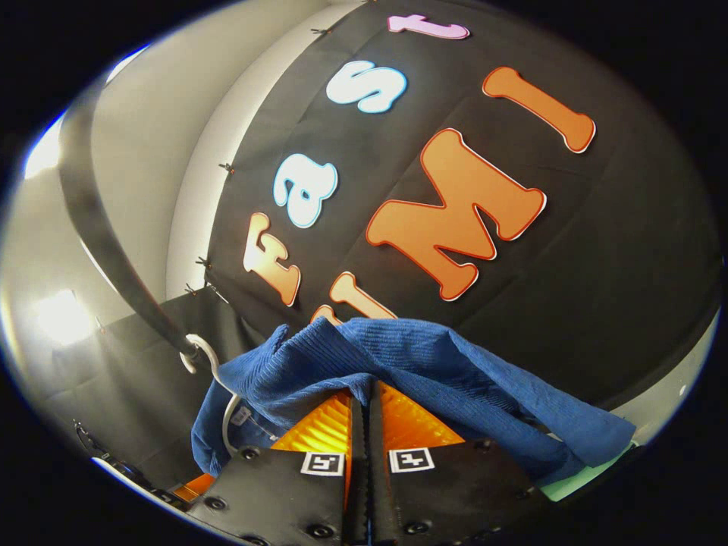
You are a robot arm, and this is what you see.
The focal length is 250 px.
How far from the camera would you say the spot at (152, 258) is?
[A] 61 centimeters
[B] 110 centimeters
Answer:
[B] 110 centimeters
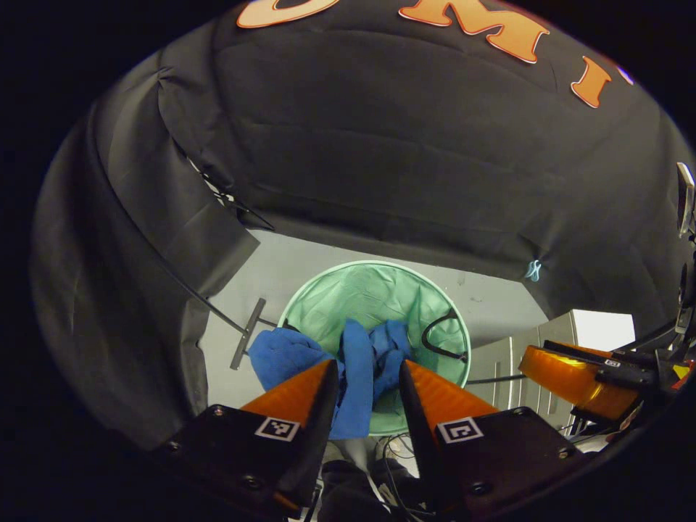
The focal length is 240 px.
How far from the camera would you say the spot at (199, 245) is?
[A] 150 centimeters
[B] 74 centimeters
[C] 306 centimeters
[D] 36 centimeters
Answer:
[B] 74 centimeters
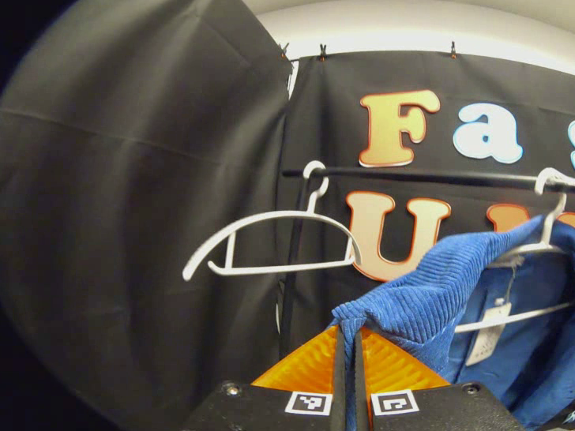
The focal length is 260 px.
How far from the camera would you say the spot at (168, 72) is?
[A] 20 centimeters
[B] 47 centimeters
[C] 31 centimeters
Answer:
[B] 47 centimeters
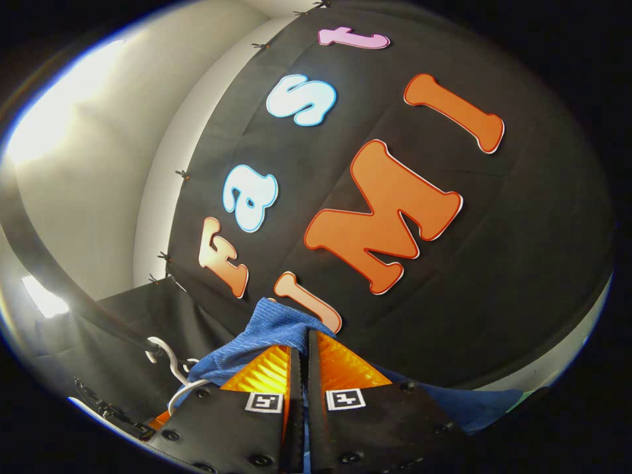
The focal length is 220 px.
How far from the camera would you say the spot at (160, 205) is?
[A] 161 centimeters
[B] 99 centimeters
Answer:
[B] 99 centimeters
